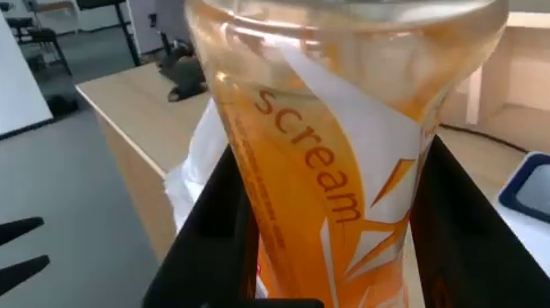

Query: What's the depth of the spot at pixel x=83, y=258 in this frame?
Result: 208 centimetres.
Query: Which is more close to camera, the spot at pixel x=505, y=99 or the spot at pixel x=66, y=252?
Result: The spot at pixel x=505, y=99, by the look of it.
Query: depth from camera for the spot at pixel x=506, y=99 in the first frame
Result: About 58 centimetres from the camera.
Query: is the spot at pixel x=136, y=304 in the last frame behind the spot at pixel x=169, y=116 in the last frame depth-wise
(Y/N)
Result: Y
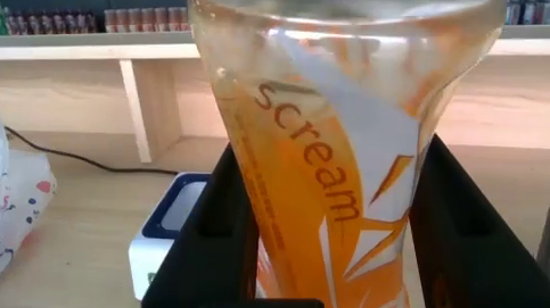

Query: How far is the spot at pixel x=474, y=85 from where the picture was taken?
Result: Somewhere near 52 centimetres.
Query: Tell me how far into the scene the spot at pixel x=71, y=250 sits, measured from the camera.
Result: It's about 40 centimetres away.
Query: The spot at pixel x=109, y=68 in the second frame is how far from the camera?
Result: Somewhere near 65 centimetres.
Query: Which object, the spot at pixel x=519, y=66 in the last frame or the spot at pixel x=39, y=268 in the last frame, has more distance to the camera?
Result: That's the spot at pixel x=519, y=66 in the last frame.
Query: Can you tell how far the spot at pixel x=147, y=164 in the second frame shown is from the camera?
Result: 58 centimetres or so.
